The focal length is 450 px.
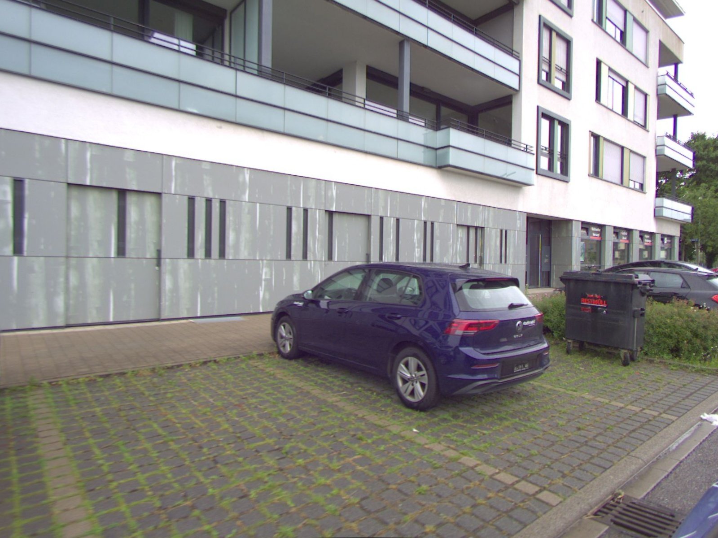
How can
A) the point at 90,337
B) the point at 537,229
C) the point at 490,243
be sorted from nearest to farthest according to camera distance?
the point at 90,337 < the point at 490,243 < the point at 537,229

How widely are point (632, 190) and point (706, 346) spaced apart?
66.2ft

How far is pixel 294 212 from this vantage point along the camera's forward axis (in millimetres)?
10757

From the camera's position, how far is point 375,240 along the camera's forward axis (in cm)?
1239

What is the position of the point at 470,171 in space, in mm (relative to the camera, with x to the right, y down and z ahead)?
(3739, -3140, 14735)

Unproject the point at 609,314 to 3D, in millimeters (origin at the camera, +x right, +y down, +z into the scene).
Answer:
(3893, 690, 6850)

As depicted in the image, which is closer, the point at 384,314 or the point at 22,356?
the point at 384,314

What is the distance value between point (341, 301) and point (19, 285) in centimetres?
573

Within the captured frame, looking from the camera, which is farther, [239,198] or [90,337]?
[239,198]

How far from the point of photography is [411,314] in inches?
185

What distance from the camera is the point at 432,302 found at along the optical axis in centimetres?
456

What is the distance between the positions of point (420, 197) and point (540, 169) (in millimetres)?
7016

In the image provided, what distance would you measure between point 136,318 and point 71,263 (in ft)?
4.82

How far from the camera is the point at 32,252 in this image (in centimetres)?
761

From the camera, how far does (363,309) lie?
17.2ft

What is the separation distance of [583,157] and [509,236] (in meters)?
6.94

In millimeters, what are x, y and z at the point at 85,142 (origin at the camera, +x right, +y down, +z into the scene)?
(-4861, -2179, 8029)

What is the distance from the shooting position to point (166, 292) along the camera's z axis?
29.4 feet

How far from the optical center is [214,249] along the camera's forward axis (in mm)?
9547

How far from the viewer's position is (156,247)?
897 centimetres

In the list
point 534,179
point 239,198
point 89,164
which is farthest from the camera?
point 534,179

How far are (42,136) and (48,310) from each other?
2850 mm

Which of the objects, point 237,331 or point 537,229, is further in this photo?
point 537,229
